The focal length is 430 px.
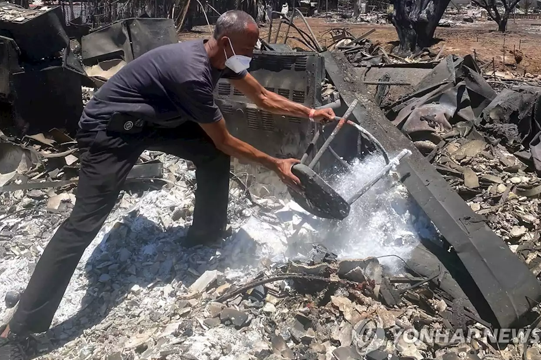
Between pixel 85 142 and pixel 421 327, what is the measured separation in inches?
96.0

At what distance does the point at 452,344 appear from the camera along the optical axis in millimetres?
2674

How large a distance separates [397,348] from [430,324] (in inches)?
12.9

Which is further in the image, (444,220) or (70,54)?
(70,54)

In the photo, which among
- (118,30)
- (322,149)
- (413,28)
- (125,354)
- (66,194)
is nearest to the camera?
(125,354)

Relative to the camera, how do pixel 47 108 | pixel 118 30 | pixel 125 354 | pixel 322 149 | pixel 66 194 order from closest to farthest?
1. pixel 125 354
2. pixel 322 149
3. pixel 66 194
4. pixel 47 108
5. pixel 118 30

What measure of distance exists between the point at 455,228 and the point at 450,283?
0.40 metres

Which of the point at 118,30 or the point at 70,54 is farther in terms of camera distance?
the point at 118,30

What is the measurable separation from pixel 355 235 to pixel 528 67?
8306 millimetres

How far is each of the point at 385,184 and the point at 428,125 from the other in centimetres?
143

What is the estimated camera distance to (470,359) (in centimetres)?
255

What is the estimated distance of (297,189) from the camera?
2789 millimetres

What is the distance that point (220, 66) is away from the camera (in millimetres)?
2668

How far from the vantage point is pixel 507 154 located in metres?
4.89

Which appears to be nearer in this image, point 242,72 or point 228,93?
point 242,72

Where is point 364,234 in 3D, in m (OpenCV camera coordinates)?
(0.80, 0.47, 3.67)

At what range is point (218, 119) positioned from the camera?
260 cm

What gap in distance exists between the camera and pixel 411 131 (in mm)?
5007

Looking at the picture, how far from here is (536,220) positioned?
3.80 meters

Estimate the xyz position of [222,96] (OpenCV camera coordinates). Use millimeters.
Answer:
(-488, -858, 4380)

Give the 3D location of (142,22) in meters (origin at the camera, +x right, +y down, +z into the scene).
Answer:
(-2.07, -2.56, 6.97)

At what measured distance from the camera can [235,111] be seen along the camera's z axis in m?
4.34

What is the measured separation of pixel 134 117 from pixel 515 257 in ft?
9.05
